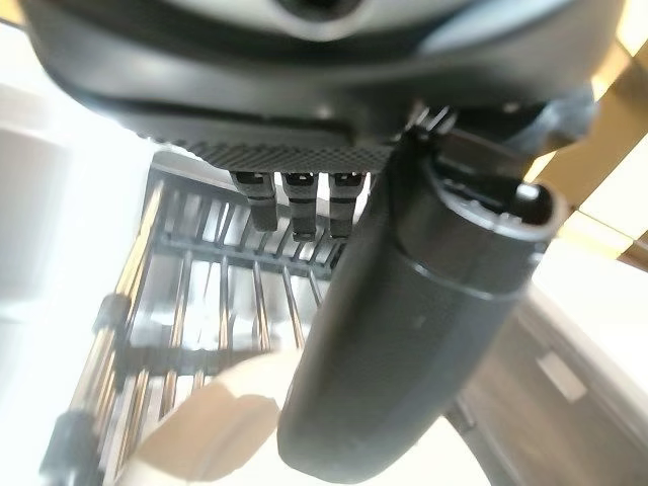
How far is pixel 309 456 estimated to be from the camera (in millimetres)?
88

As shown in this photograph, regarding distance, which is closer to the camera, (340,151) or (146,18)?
(146,18)

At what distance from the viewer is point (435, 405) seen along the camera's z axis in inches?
2.79

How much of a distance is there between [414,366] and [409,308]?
1.4 centimetres

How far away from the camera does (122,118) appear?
0.173 ft

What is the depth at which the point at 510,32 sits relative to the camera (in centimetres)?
3.7

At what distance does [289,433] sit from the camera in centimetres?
8.9

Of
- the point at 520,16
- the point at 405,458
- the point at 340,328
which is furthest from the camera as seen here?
the point at 405,458

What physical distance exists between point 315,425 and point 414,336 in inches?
1.61

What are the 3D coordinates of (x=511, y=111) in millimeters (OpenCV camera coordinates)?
(27, -23, 48)

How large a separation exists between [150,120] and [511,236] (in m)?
0.06

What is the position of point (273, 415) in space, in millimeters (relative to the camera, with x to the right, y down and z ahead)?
(-30, 73, 142)

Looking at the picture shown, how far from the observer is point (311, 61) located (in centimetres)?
4.2

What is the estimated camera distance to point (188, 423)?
0.14m

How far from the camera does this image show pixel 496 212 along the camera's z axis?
52mm

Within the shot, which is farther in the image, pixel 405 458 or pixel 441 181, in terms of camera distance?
pixel 405 458

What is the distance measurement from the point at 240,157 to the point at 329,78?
0.04m

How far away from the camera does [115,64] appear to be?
0.04 m

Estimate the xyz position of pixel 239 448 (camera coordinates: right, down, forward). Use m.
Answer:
(-0.043, 0.083, 0.134)

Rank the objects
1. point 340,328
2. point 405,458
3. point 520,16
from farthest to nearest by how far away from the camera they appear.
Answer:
point 405,458 > point 340,328 > point 520,16

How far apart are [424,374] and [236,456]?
110 mm

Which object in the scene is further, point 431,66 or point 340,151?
point 340,151
